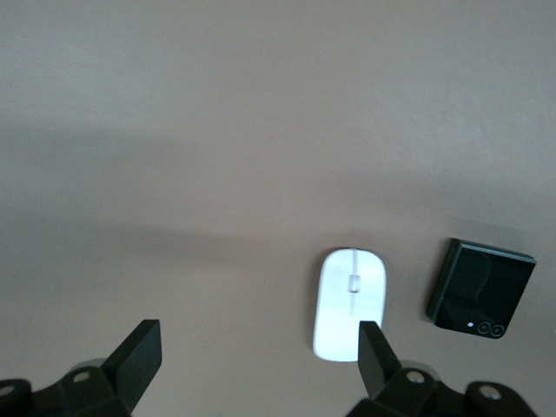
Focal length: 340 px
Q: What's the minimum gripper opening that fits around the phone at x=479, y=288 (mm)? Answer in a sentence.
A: The phone at x=479, y=288 is roughly 77 mm across.
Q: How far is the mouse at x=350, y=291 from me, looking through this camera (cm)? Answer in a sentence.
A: The distance from the camera to the mouse at x=350, y=291 is 28.8 cm.
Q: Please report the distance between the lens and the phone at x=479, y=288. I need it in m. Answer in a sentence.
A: Looking through the camera, the phone at x=479, y=288 is about 0.300 m away.
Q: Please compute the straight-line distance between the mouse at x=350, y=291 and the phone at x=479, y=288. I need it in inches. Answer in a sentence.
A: A string stretched from the mouse at x=350, y=291 to the phone at x=479, y=288 would measure 4.7 in.
